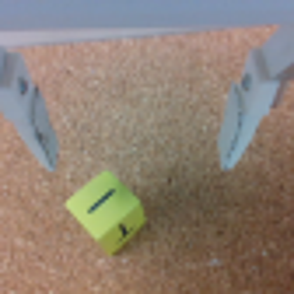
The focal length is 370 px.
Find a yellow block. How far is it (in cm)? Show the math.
Position in the image: (106, 211)
Edge pixels: (87, 230), (127, 191)
Span in the image = sqrt((127 - 87)**2 + (230 - 191)**2) = 56 px
True span ~ 3.2 cm
Distance from the camera = focal length * true span / span in the image = 370 * 3.2 / 56 = 21.1 cm
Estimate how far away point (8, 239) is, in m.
0.253
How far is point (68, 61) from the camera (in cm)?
33.4
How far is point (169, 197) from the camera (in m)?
0.257
